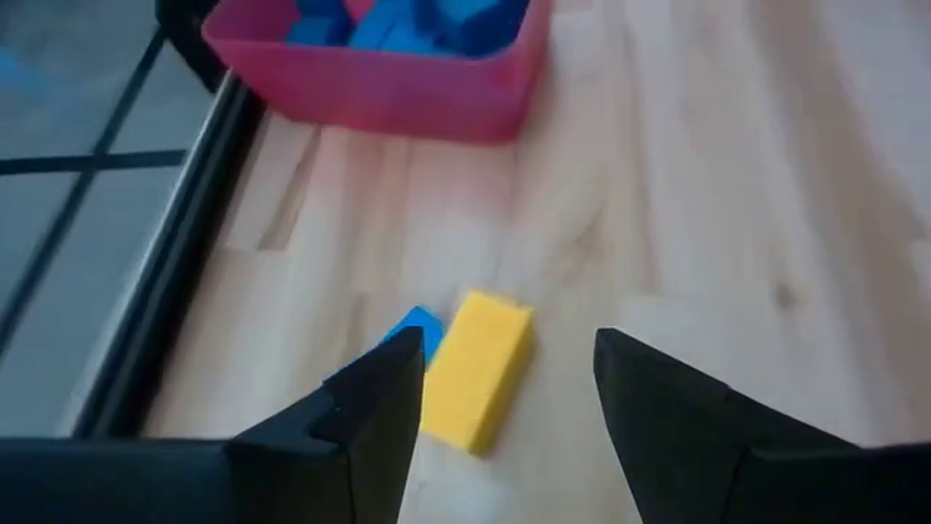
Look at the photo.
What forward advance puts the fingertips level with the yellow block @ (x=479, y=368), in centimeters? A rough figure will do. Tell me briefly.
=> The gripper's remaining advance to be level with the yellow block @ (x=479, y=368) is 7 centimeters.
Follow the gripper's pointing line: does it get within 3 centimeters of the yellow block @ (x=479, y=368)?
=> No.
